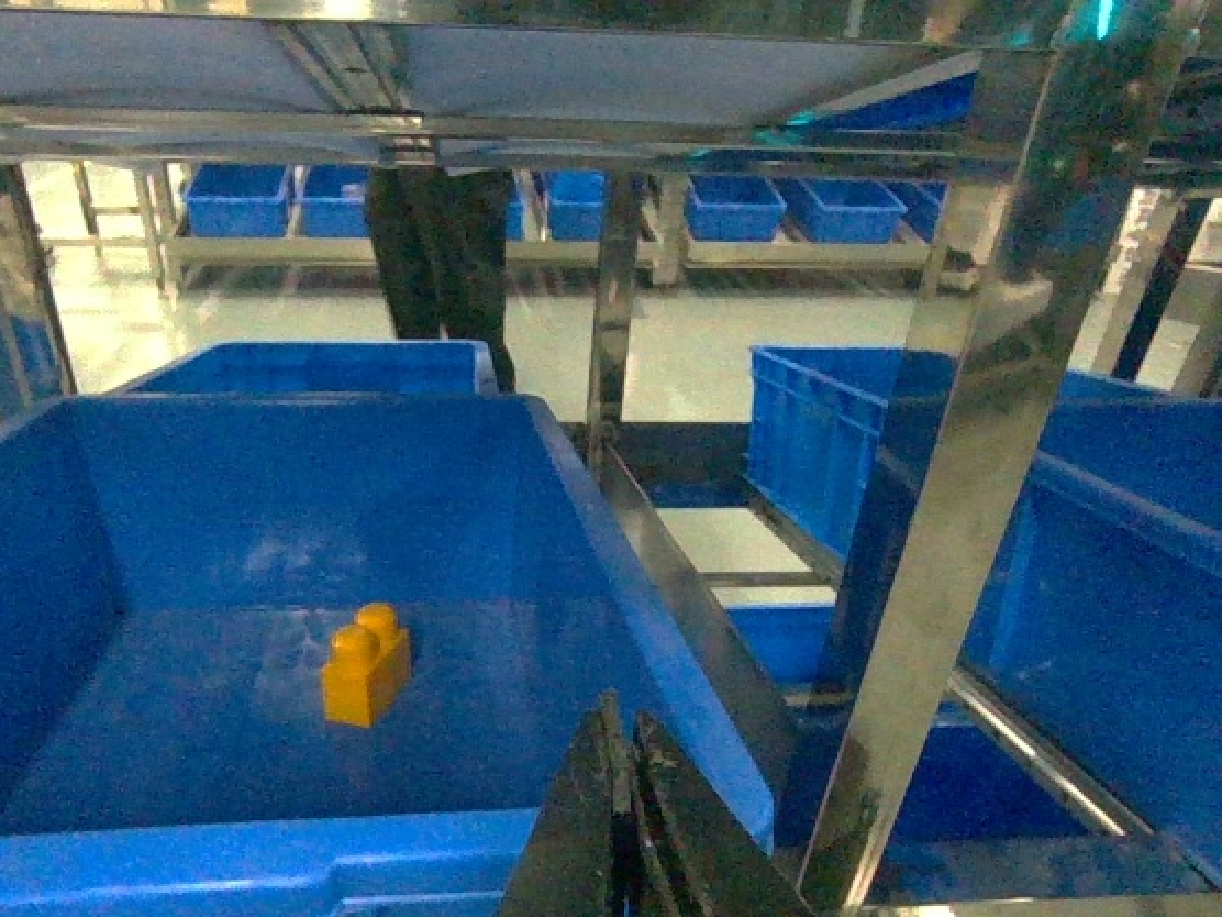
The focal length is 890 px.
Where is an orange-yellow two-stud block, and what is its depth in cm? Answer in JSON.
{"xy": [370, 665], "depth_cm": 53.8}
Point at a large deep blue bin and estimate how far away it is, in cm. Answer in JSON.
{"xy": [251, 368], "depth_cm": 105.6}
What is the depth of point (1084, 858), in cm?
47.1
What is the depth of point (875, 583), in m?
0.337
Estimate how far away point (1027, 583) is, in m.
0.583
